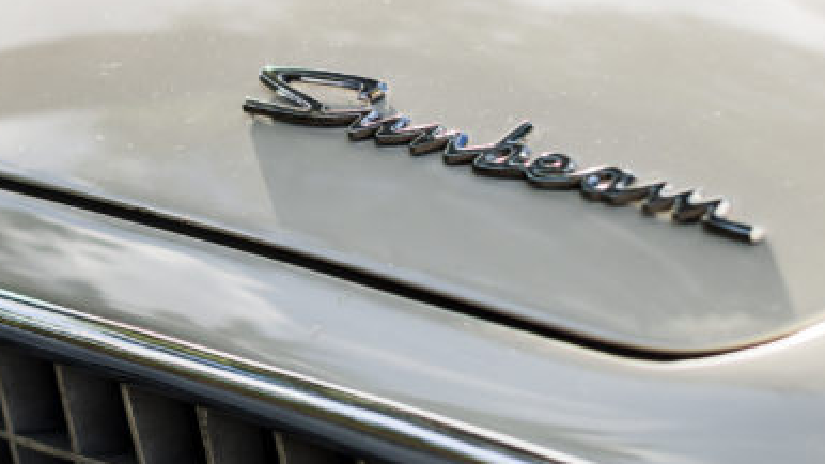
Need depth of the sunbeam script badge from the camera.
107.3 cm
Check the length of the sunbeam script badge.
17.7 cm
